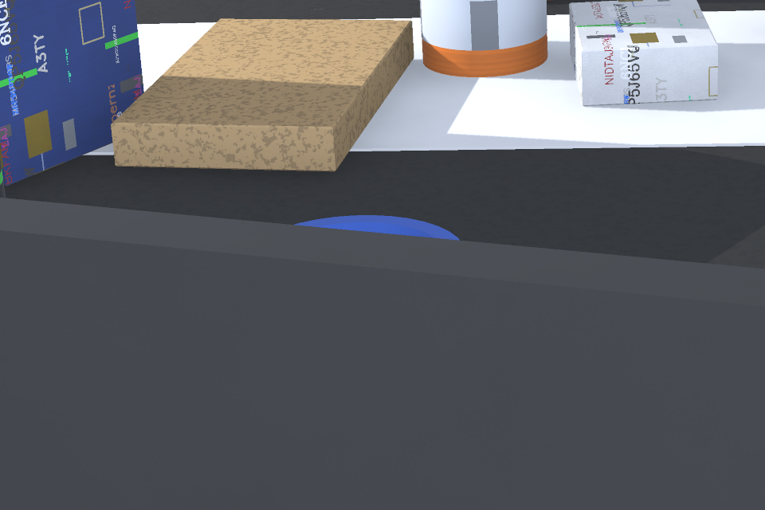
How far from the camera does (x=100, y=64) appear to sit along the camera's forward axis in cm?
103.3

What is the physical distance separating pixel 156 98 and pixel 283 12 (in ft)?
0.794

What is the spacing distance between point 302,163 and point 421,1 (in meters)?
0.176

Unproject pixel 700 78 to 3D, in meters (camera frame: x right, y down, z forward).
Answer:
(0.162, -0.090, 1.057)

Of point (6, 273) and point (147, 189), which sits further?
point (147, 189)

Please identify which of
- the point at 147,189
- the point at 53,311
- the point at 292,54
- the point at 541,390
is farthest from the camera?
the point at 292,54

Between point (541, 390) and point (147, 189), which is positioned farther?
point (147, 189)

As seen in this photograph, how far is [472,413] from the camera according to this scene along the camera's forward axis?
0.473 metres

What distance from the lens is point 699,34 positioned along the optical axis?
1.066 metres

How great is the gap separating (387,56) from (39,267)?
60.6cm

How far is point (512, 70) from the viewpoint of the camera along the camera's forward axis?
1120 mm

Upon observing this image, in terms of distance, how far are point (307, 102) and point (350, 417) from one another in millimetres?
549

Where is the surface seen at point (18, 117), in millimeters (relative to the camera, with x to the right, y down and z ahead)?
(-174, -66, 997)

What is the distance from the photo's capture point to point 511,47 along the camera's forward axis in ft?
3.659

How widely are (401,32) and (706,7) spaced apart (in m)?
0.207

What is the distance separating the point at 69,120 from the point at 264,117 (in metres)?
0.099

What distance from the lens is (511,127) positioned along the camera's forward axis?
104.0cm

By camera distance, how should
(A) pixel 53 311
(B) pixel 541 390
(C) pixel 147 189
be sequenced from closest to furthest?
(B) pixel 541 390
(A) pixel 53 311
(C) pixel 147 189

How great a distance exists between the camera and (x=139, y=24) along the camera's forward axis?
1256mm

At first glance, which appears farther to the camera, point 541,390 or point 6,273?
point 6,273

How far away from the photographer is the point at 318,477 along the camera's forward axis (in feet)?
1.625

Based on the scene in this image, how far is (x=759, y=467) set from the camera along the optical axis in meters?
0.451

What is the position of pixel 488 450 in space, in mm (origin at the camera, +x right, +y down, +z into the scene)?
(24, 45, 475)
